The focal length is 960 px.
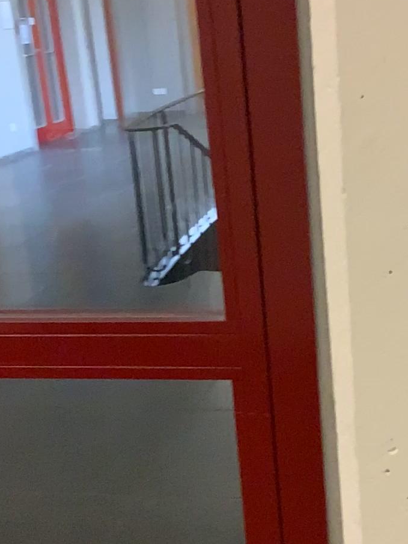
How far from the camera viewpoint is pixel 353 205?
636mm

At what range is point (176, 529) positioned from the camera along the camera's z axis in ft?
9.68

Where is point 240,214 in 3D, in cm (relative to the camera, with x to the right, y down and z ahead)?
(5, -8, 130)

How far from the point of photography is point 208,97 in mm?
1310

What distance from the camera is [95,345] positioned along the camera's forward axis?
1412 millimetres

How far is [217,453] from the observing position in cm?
345

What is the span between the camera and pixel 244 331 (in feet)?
4.44

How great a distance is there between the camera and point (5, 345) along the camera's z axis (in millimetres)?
1465

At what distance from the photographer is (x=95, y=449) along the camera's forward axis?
3.54 m

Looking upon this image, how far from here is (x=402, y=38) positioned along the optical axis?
596 mm
